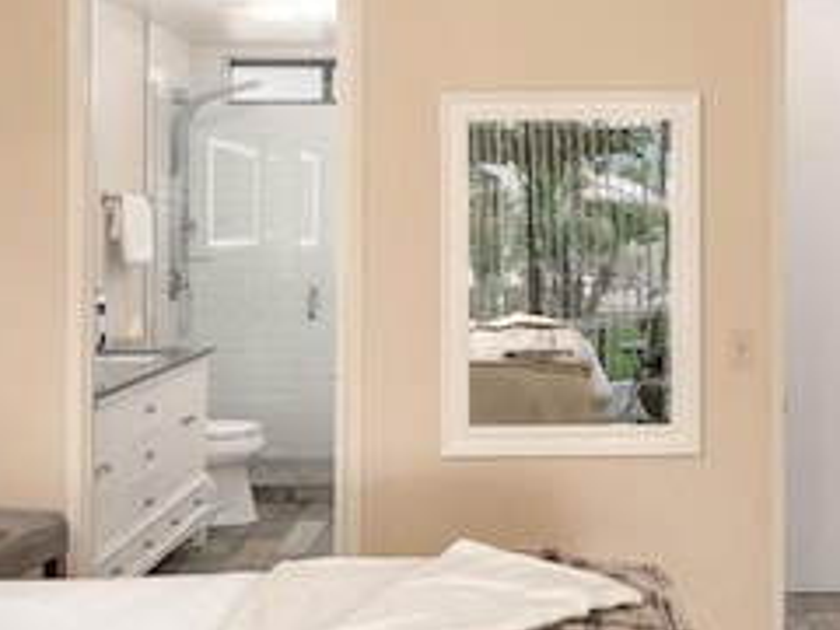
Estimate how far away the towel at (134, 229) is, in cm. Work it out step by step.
Endpoints: (135, 193), (135, 264)
Real size ≈ 33.8 cm
Size in pixels = 264 − 193 = 71 px
Focal length ≈ 1120 px
Depth = focal length × real size / size in pixels = 1120 × 33.8 / 71 = 533.2 cm
